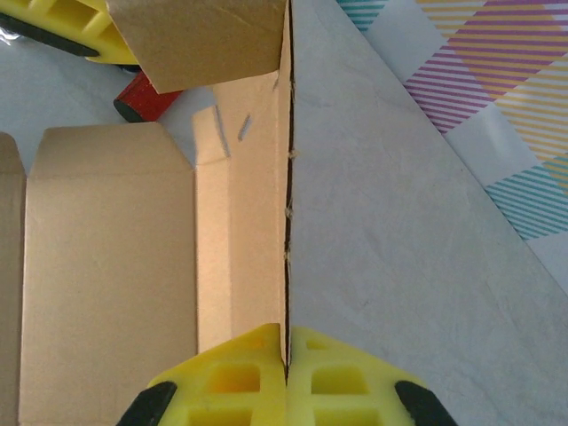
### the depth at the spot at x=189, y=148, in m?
Estimated at 0.360 m.

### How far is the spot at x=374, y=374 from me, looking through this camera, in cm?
I'd estimate 6.6 cm.

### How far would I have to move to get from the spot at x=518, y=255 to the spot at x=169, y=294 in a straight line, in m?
That's roughly 0.436 m.

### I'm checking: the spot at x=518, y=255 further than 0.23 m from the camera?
Yes.

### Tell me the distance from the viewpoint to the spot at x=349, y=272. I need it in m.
It's about 0.375 m away.

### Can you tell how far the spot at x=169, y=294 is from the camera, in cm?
Estimated at 26.4 cm.

